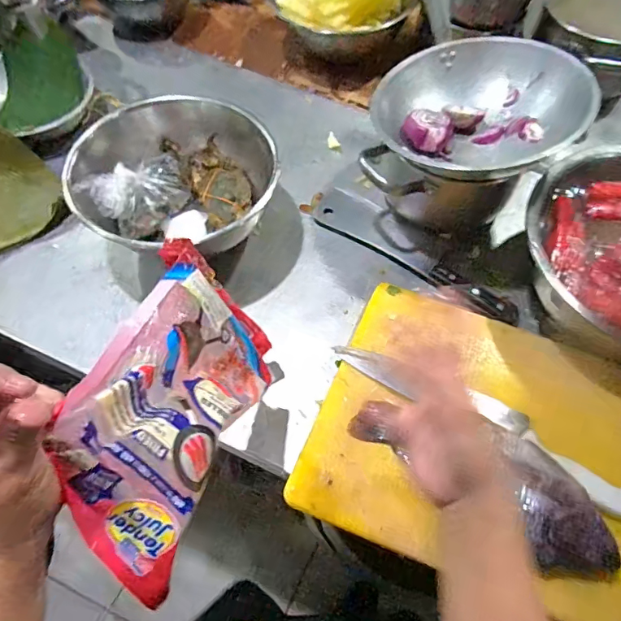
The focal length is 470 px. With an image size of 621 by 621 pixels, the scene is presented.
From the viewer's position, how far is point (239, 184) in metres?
0.68

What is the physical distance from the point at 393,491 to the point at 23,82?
89.8 cm

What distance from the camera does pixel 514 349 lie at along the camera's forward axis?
560mm

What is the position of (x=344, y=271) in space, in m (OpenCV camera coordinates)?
(0.049, -0.053, 0.657)

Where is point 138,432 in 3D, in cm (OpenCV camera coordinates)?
(-11.5, 8.4, 32.4)

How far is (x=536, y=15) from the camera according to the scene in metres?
0.83

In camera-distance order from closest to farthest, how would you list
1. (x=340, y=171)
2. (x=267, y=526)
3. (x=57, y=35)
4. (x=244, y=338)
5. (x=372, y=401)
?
(x=244, y=338), (x=372, y=401), (x=340, y=171), (x=57, y=35), (x=267, y=526)

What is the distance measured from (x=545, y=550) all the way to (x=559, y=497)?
51mm

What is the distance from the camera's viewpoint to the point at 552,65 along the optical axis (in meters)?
0.61

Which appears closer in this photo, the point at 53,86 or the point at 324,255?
the point at 324,255

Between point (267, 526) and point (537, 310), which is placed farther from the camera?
point (267, 526)

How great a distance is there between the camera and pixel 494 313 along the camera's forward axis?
583 millimetres

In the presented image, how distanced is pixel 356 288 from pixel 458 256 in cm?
15.0

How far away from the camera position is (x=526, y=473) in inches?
17.15

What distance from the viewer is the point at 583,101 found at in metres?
0.55

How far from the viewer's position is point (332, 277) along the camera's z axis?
65.3 cm

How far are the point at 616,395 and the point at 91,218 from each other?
2.198 ft

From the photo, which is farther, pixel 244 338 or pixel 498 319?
pixel 498 319

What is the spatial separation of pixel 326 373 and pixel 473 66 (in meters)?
0.47

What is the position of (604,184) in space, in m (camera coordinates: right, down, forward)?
(0.383, -0.162, 0.589)

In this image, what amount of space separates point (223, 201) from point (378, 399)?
348 mm

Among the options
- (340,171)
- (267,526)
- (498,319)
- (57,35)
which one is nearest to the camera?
(498,319)

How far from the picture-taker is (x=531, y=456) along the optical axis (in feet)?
1.45
